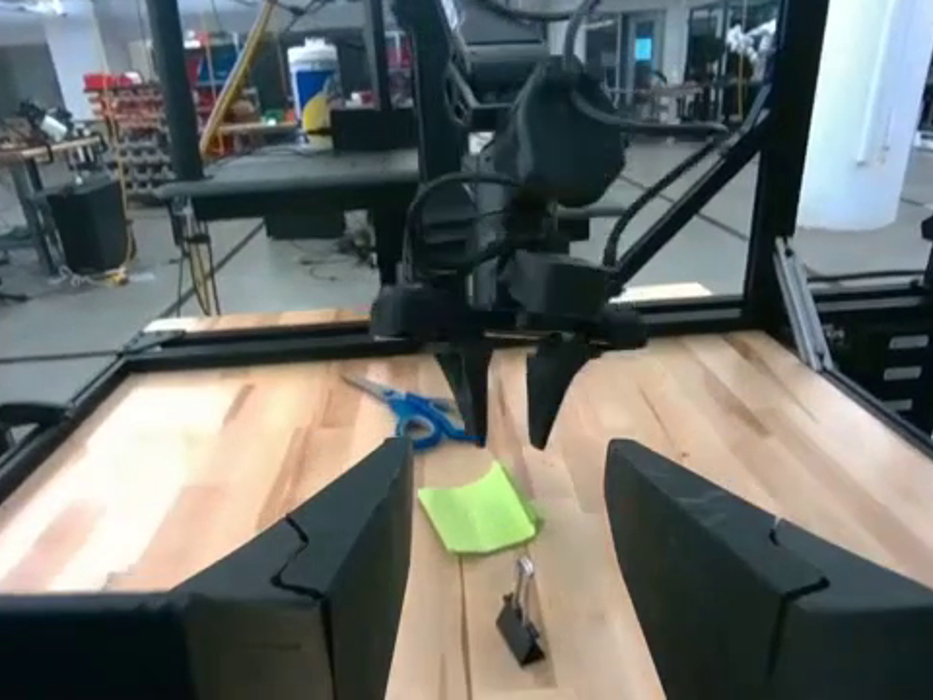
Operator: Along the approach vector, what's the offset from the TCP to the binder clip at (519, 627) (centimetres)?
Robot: I'd say 17.8 cm.
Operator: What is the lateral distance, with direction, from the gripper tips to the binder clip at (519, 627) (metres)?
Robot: I'd say 0.025 m right.
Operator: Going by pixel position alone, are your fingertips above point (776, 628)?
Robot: Yes.
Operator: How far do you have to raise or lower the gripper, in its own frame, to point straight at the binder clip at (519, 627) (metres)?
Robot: It's 0.203 m down.
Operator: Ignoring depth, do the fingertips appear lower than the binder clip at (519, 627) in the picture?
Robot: No.
